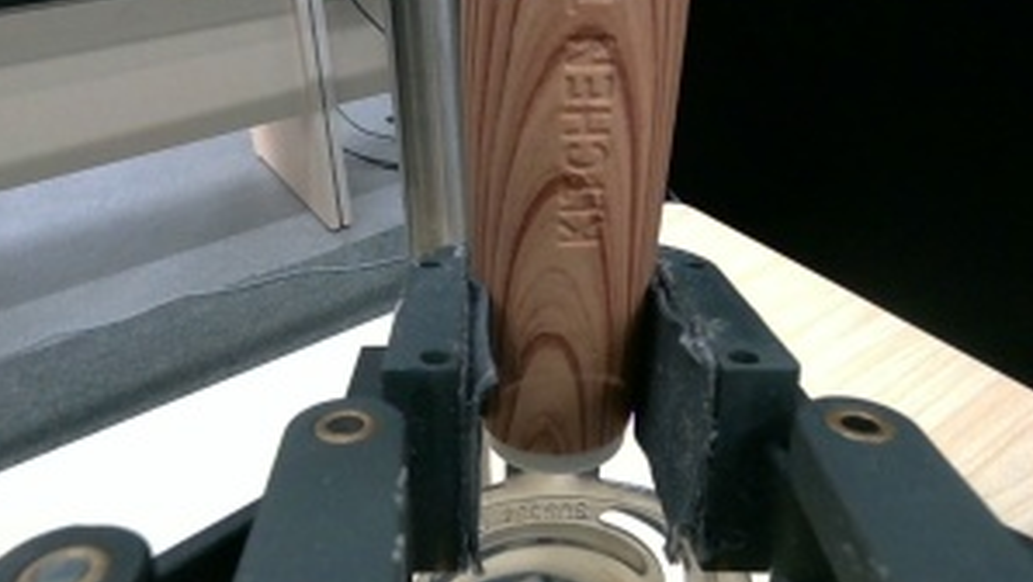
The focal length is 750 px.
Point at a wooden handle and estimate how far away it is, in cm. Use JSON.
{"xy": [577, 133], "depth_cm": 8.5}
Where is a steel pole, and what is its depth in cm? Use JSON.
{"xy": [414, 46], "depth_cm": 15.8}
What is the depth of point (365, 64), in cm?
169.3
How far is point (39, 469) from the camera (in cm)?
44.7
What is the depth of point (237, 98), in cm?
156.3
